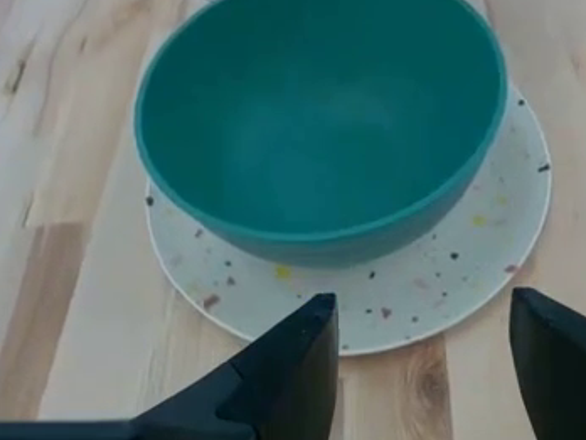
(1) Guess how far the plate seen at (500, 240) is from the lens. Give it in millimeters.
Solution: About 240 millimetres.
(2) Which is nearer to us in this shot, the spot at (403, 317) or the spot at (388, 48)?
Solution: The spot at (403, 317).
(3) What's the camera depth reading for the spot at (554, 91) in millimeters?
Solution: About 288 millimetres.
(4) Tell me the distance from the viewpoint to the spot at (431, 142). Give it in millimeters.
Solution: About 256 millimetres.
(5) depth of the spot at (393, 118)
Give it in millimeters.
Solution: About 276 millimetres.
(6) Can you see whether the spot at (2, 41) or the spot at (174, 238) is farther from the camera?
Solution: The spot at (2, 41).
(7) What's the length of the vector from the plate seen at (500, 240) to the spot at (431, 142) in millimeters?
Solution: About 57 millimetres.
